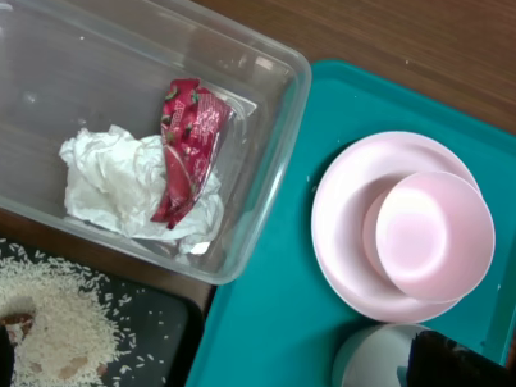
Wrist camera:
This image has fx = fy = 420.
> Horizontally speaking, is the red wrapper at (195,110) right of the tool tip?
No
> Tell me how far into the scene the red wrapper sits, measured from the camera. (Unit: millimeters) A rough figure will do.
About 359 millimetres
